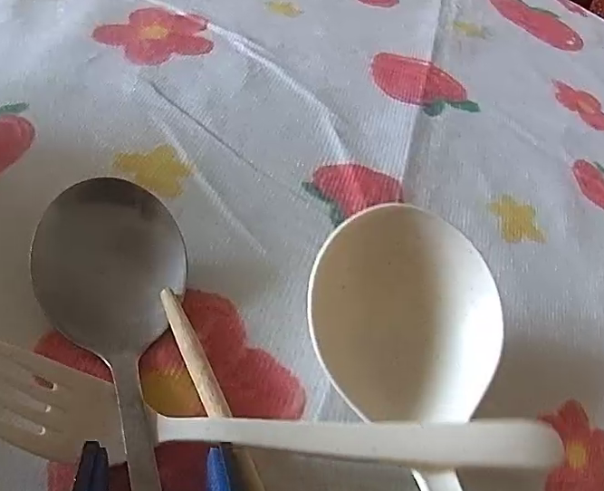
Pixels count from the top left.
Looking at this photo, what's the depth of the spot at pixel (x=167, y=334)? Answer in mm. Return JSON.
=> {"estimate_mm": 144}
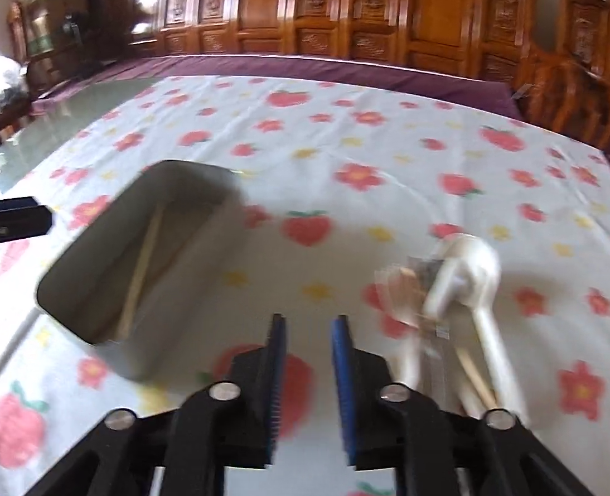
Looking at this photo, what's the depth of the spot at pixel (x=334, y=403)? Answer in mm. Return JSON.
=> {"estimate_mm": 220}
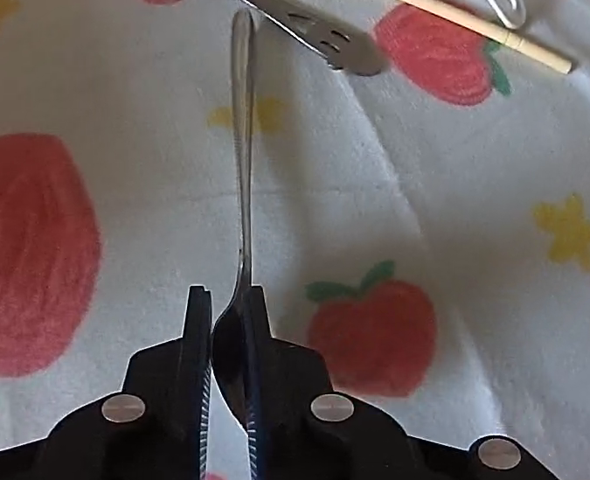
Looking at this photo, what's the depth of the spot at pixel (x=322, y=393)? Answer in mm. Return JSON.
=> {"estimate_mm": 90}
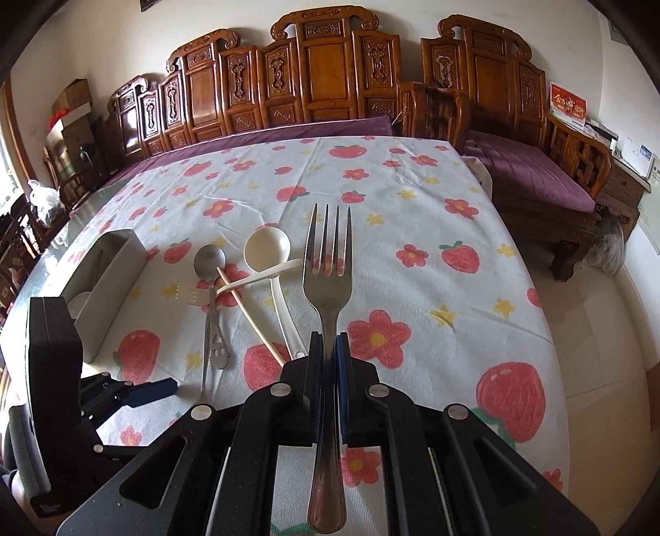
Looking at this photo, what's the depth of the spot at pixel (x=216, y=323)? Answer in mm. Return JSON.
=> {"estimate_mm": 241}
